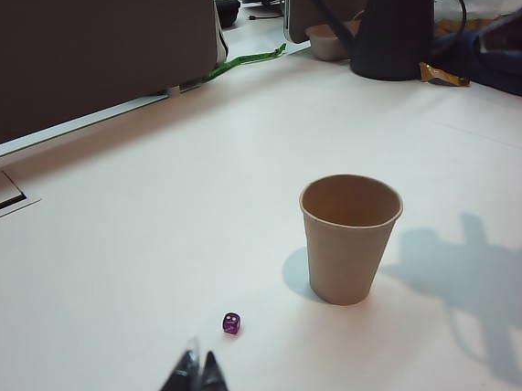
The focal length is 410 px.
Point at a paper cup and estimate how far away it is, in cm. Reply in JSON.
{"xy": [349, 238], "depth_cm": 29.7}
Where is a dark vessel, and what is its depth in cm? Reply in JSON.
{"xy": [390, 28], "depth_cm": 73.3}
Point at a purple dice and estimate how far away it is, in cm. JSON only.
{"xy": [230, 324], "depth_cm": 33.2}
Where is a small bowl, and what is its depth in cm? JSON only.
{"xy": [331, 41], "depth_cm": 84.6}
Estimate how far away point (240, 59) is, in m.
0.888
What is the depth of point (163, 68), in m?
0.709
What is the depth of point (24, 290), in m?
0.388
